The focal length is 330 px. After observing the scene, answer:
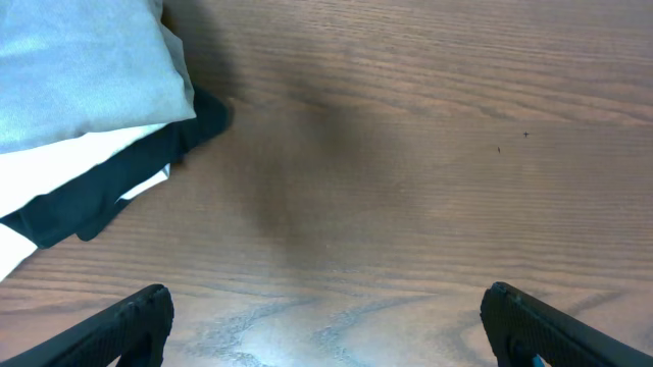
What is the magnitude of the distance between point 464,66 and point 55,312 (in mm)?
454

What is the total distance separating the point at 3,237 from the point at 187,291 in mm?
128

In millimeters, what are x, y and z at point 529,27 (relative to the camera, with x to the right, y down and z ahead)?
(236, -186, 387)

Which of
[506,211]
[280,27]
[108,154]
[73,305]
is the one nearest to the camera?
[108,154]

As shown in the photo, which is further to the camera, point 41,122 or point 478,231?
point 478,231

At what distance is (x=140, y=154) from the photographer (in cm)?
22.7

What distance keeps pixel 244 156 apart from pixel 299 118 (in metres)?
0.066

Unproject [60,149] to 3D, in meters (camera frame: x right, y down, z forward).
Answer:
(-0.150, -0.020, 0.183)

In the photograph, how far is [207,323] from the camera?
10.99 inches

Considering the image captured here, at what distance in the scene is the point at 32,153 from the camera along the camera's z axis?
0.575 feet

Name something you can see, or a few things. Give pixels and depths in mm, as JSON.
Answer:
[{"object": "black folded cloth", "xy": [113, 189], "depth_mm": 221}, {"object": "white folded garment", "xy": [77, 156], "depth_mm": 193}]

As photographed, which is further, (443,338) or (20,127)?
(443,338)

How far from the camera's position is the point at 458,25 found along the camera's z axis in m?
0.378

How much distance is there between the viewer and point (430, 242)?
31.4 centimetres

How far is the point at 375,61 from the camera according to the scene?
357mm

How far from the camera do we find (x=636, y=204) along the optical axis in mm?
342

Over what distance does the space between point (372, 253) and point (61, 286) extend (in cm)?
26.8

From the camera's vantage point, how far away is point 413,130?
1.118 ft
